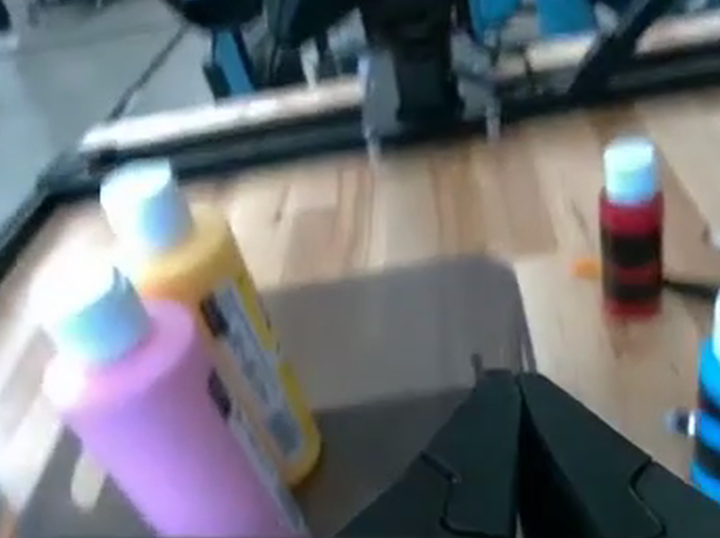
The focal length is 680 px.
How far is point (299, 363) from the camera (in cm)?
36.4
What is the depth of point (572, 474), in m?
0.071
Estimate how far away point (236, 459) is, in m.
0.244
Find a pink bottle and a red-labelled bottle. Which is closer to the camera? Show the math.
Pink bottle: at (132, 386), depth ≈ 20.3 cm
Red-labelled bottle: at (629, 199), depth ≈ 34.7 cm
Depths: 20.3 < 34.7
Closer: pink bottle
